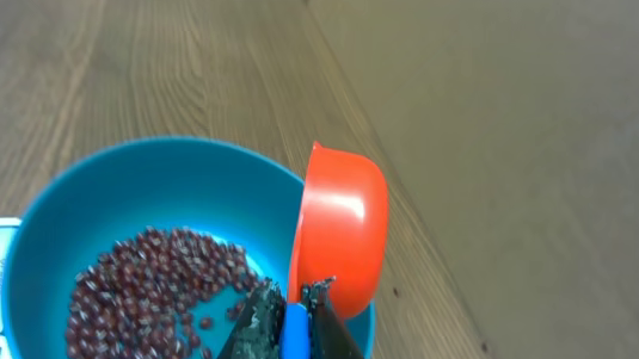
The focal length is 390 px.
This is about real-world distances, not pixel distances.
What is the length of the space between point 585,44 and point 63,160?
44.0cm

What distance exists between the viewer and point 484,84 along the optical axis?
0.41 metres

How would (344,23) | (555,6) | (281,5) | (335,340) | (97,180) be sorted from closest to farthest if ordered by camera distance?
(335,340), (97,180), (555,6), (344,23), (281,5)

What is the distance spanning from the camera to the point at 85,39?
41.2 cm

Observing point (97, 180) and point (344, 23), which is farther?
point (344, 23)

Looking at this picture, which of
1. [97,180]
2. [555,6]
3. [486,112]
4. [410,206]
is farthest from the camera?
[410,206]

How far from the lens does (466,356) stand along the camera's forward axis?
357 millimetres

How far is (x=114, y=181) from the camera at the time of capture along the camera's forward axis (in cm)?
20.8

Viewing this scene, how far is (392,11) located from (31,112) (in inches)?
18.70

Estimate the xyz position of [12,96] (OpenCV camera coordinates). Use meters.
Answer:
(-0.263, -0.072, 0.316)

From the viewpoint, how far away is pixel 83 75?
1.219 feet

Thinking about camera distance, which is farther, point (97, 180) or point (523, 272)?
point (523, 272)

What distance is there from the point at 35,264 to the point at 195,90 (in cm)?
31.3

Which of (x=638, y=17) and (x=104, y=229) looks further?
(x=638, y=17)

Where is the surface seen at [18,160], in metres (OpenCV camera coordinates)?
(-0.227, -0.014, 0.279)

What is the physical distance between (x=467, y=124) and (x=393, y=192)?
0.387 ft

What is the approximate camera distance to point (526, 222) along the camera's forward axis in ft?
1.17

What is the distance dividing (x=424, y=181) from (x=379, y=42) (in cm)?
24.2

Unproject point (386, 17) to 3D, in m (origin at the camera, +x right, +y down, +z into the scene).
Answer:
(0.100, -0.244, 0.579)

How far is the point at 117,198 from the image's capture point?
0.22m

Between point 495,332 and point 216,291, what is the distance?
273 mm

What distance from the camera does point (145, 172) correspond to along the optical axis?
22.2 cm

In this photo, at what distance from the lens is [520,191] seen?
366mm
